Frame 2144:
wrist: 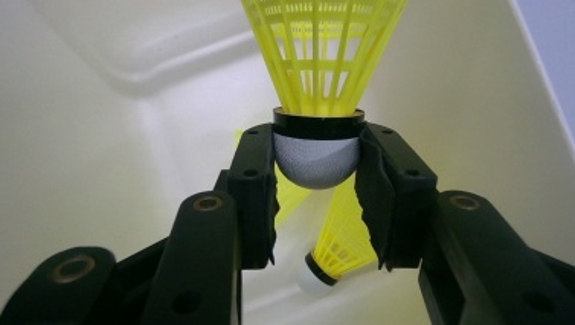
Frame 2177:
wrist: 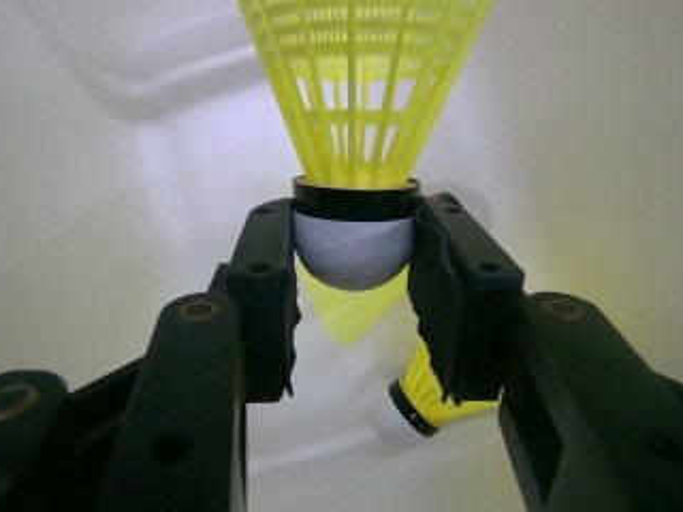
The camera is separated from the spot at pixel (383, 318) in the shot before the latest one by 9 in.
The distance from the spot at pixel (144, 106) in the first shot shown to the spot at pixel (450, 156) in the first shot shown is 9 in.
